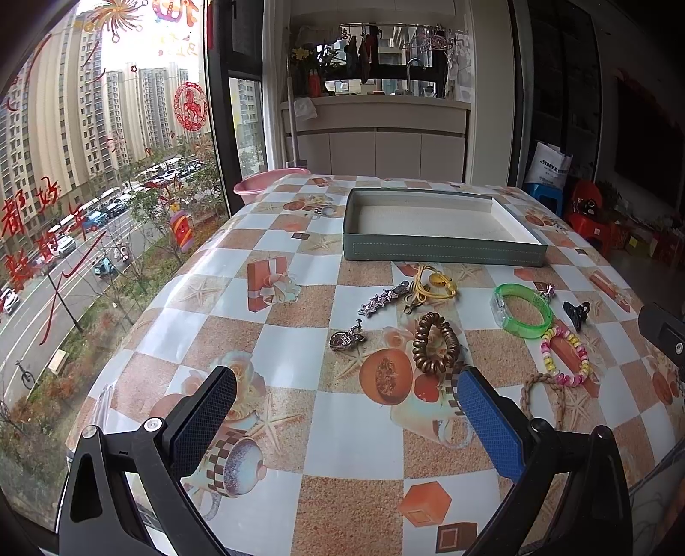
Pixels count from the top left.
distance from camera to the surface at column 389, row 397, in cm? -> 18.1 centimetres
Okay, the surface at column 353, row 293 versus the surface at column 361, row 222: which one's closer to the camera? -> the surface at column 353, row 293
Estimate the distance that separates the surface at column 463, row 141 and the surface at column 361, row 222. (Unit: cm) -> 144.4 centimetres
